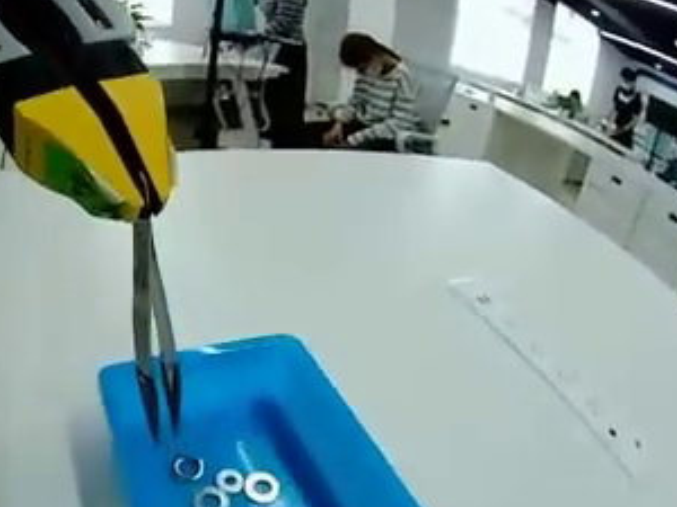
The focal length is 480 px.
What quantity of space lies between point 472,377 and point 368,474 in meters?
0.187

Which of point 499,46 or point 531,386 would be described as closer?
point 531,386

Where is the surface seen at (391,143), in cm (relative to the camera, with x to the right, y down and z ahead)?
(26.5, -52.0, 221.2)

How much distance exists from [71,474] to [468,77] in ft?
17.546

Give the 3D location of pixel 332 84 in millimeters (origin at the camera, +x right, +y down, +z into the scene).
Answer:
(20, -1662, 4516)

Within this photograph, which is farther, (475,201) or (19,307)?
(475,201)

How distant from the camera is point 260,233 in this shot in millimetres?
525

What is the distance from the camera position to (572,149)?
3.145 metres

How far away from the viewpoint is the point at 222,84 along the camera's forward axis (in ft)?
7.407

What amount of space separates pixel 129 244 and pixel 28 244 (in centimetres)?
10.9

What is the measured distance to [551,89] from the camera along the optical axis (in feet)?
17.774

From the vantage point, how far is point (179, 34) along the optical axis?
374.7 cm

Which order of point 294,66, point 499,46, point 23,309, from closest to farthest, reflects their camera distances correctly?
1. point 23,309
2. point 294,66
3. point 499,46

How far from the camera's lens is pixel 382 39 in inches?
156.51

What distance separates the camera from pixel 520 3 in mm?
4831

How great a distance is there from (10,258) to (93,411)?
0.766ft

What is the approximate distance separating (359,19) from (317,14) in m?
0.396

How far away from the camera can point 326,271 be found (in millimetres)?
480

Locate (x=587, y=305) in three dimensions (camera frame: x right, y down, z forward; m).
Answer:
(0.341, 0.051, 0.580)

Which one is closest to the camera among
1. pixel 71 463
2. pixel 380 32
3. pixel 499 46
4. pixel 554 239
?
pixel 71 463

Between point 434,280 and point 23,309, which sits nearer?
point 23,309

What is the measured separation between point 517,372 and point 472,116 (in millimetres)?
2966

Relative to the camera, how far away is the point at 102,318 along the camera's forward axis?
0.339 m
